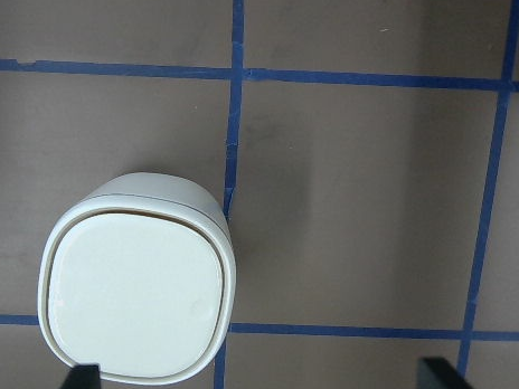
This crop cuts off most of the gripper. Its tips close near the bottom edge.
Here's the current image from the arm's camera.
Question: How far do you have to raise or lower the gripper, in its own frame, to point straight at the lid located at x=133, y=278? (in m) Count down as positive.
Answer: 0.021

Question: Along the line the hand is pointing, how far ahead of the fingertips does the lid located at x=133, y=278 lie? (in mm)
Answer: 181

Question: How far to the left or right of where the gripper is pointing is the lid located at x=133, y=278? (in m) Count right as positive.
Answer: -0.068

